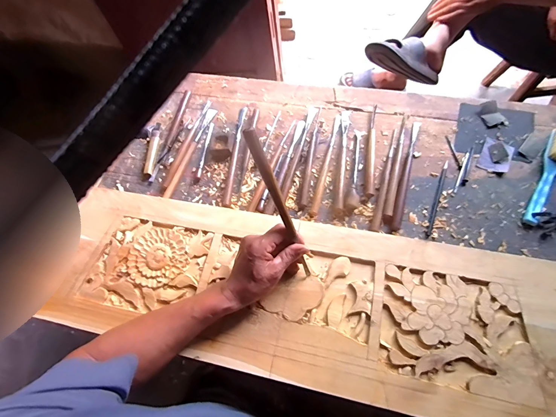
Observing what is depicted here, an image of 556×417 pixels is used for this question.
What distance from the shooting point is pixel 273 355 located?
1.489 ft

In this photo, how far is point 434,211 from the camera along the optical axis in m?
0.575

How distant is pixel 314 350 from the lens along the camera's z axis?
1.483ft

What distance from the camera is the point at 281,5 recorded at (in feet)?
5.207

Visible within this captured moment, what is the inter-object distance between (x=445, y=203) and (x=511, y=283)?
176 millimetres

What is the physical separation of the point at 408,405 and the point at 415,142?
0.481m

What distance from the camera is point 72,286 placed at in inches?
21.14

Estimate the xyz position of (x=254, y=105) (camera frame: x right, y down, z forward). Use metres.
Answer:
(-0.057, -0.252, 0.729)

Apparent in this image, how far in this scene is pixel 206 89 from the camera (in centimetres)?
77.2

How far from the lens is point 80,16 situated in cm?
127.3

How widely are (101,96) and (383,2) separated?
1600 mm

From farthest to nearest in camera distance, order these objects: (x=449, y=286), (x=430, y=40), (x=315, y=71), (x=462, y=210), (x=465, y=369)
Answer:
1. (x=315, y=71)
2. (x=430, y=40)
3. (x=462, y=210)
4. (x=449, y=286)
5. (x=465, y=369)

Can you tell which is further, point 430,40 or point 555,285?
point 430,40

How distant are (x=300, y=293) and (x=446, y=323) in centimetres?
22.6

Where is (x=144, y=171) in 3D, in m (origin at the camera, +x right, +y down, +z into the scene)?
(-0.307, -0.086, 0.683)

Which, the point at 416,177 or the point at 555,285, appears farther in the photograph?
the point at 416,177

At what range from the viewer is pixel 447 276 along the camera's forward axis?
1.562 ft

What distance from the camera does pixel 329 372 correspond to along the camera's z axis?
1.429 ft

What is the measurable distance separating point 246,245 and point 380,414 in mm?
380

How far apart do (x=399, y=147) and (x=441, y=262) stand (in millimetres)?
260

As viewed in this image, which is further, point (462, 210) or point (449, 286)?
point (462, 210)

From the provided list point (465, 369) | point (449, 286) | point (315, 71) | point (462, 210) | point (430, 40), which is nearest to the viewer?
point (465, 369)

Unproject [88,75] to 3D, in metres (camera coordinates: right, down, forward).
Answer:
(-0.979, -0.689, 1.542)
